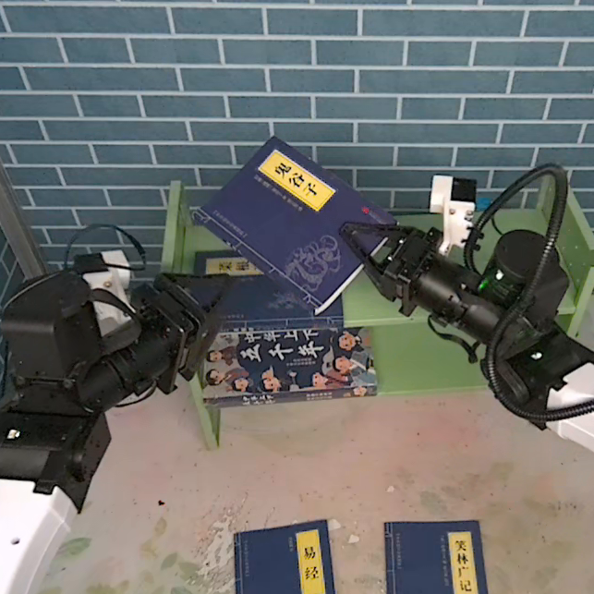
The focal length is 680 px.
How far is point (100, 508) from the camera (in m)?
0.97
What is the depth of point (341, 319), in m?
0.82
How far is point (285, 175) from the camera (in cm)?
75.1
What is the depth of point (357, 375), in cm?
93.7
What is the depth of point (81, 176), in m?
1.09
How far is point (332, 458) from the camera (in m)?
1.03
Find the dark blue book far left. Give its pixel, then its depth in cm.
(252, 548), 92.8 cm
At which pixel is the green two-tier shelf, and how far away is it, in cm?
(211, 424), 97.9 cm
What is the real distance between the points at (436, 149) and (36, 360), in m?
0.73
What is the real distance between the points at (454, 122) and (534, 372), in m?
0.55
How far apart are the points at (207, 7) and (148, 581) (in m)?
0.76
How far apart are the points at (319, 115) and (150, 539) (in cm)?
65.9
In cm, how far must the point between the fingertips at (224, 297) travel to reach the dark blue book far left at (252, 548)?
39.5
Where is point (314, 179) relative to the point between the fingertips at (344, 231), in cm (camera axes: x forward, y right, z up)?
2.6, -3.2, 6.1
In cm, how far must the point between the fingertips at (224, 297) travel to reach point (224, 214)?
10.4
